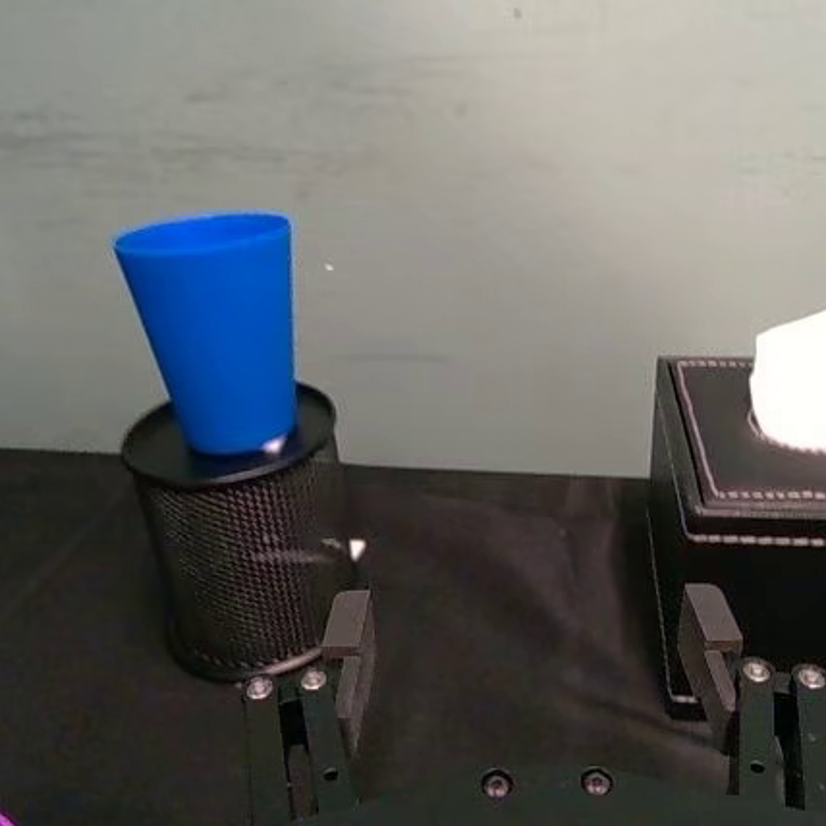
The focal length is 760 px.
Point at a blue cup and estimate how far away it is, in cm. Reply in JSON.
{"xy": [220, 329], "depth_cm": 26.4}
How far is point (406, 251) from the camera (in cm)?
68.0
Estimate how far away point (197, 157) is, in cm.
67.9
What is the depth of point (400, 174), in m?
0.65
